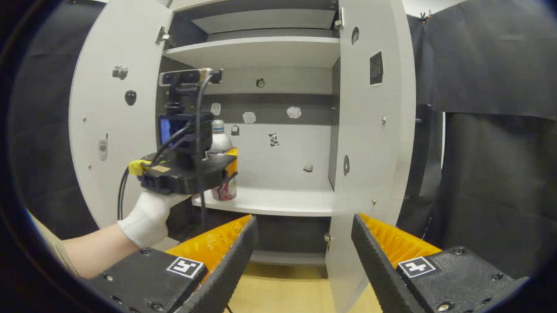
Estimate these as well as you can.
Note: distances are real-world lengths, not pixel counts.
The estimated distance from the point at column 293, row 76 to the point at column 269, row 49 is 21.7 centimeters.
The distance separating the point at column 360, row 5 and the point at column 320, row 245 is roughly 72.7 centimeters.
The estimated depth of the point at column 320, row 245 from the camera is 59.4 centimeters.
